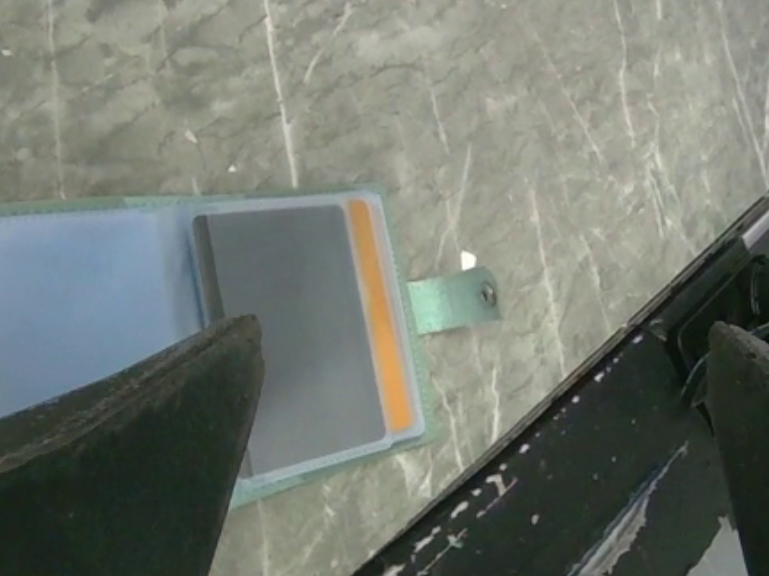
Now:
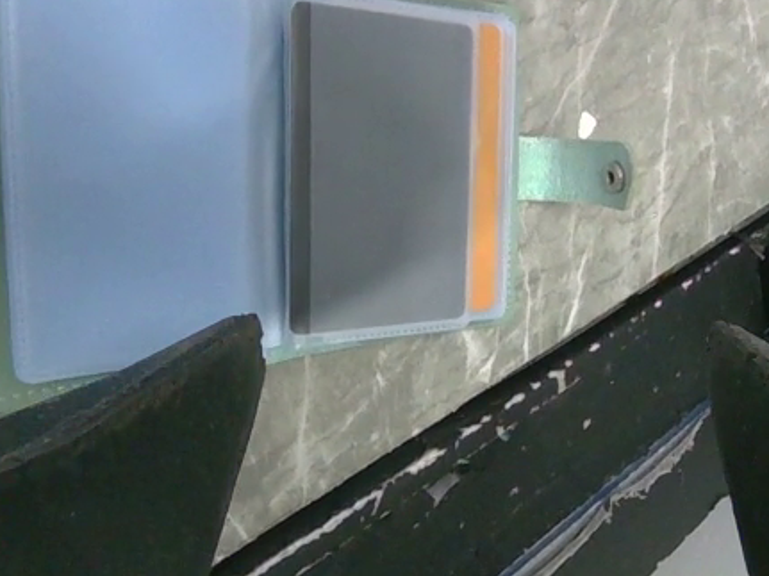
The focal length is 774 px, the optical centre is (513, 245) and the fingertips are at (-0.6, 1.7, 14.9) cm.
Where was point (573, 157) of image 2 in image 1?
[456, 288]
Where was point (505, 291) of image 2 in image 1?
[422, 411]
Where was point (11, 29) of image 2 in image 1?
out of view
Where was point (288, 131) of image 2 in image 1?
[205, 316]
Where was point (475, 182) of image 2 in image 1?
[372, 327]
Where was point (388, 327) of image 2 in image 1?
[321, 458]
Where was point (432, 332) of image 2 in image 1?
[364, 457]
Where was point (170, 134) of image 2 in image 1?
[110, 337]
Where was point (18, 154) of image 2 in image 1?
out of view
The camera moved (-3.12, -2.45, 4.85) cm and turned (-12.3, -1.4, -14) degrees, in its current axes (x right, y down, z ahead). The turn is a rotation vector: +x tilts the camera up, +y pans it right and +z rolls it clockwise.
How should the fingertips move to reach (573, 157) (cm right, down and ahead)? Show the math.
In image 1: (456, 288)
Lens distortion: small
Corrected for the turn = (456, 288) rotated by (12.3, 1.4, 14) degrees = (486, 109)
Disparity in x = 486 - 573 = -87 px
Pixels from centre = 486 - 513 = -27 px
Depth = (focal length * move right - pixels from centre * move ahead) / disparity = (774 * (-3.12) - (-27) * 4.85) / (-87) = (-2414.88 - (-130.95)) / (-87) = -2283.93 / (-87) = 26.3 cm
Right of the camera = (x - centre x) * depth / focal length = (573 - 513) * 26.3 / 774 = 2.0 cm
Down from the camera = (y - centre y) * depth / focal length = (157 - 245) * 26.3 / 774 = -3.0 cm
From the fingertips = (right, down, depth) - fingertips = (2.0, -3.0, 26.3) - (-0.6, 1.7, 14.9) = (2.6, -4.7, 11.4) cm
Is that point where the fingertips would close? no
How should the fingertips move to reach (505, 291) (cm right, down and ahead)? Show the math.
In image 1: (422, 411)
Lens distortion: small
Corrected for the turn = (422, 411) rotated by (12.3, 1.4, 14) degrees = (426, 220)
Disparity in x = 426 - 505 = -79 px
Pixels from centre = 426 - 513 = -87 px
Depth = (focal length * move right - pixels from centre * move ahead) / disparity = (774 * (-3.12) - (-87) * 4.85) / (-79) = (-2414.88 - (-421.95)) / (-79) = -1992.93 / (-79) = 25.2 cm
Right of the camera = (x - centre x) * depth / focal length = (505 - 513) * 25.2 / 774 = -0.3 cm
Down from the camera = (y - centre y) * depth / focal length = (291 - 245) * 25.2 / 774 = 1.5 cm
From the fingertips = (right, down, depth) - fingertips = (-0.3, 1.5, 25.2) - (-0.6, 1.7, 14.9) = (0.3, -0.2, 10.3) cm
Is that point where the fingertips would close? no
